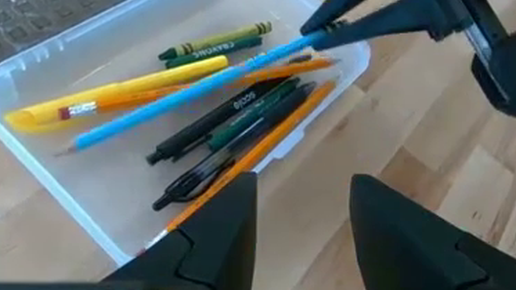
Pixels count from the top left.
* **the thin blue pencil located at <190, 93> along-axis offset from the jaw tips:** 0.161 m
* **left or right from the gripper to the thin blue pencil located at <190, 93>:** left
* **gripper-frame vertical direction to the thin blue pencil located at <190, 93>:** down
